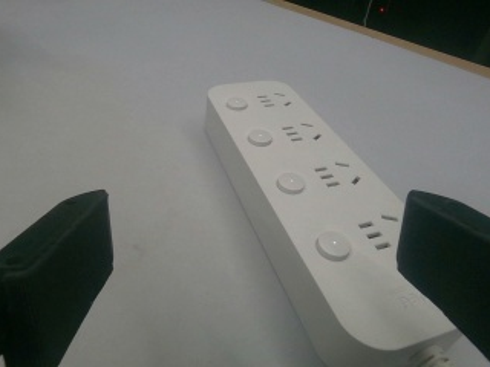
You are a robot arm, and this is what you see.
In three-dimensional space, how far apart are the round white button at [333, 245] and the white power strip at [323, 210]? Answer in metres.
0.021 metres
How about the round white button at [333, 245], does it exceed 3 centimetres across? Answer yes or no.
no
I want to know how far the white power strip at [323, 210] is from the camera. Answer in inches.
About 6.4 inches.
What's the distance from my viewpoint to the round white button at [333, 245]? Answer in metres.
0.147 metres from the camera.
